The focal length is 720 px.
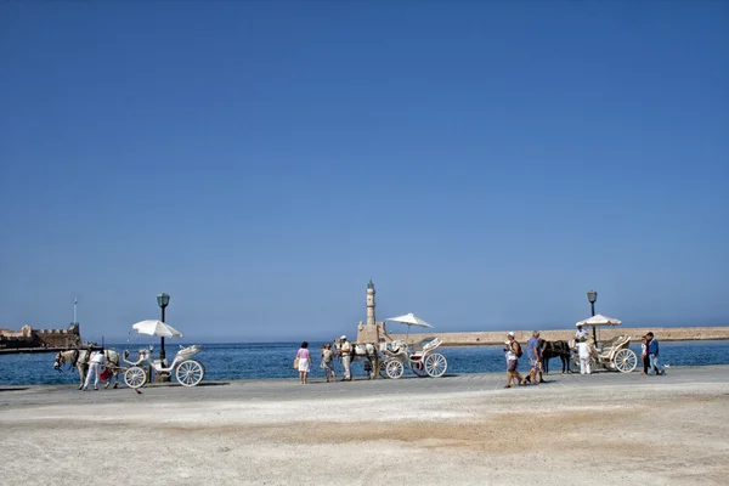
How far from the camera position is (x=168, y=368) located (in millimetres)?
24078

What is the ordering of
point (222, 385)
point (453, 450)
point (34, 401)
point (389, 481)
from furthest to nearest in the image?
point (222, 385)
point (34, 401)
point (453, 450)
point (389, 481)

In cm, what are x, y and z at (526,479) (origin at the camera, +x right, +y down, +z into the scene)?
(190, 276, 840)

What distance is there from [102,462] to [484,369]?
132ft

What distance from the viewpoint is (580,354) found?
82.9 feet

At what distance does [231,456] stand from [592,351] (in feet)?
62.9

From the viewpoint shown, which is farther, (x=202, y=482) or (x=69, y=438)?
(x=69, y=438)

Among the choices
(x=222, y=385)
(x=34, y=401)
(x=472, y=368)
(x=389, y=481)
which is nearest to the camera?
(x=389, y=481)

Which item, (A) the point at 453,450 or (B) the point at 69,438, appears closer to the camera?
(A) the point at 453,450

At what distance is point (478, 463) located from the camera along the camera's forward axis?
365 inches

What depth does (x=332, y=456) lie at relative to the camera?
997 cm

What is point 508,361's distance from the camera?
20.6 meters

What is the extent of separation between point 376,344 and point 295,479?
1737 cm

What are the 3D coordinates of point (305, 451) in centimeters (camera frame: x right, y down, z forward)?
(-85, 301, 1036)

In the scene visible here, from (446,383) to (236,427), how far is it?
10.7 metres

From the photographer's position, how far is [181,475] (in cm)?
900

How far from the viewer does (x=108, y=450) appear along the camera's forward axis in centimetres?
1078

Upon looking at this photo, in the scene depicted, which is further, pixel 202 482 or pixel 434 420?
pixel 434 420

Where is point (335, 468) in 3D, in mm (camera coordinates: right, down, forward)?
(-366, 2892, 9211)

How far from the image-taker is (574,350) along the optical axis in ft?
87.2

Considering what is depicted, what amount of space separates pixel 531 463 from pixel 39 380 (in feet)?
139

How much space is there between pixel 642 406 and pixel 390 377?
1235 cm

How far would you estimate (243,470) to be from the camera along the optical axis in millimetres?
9188
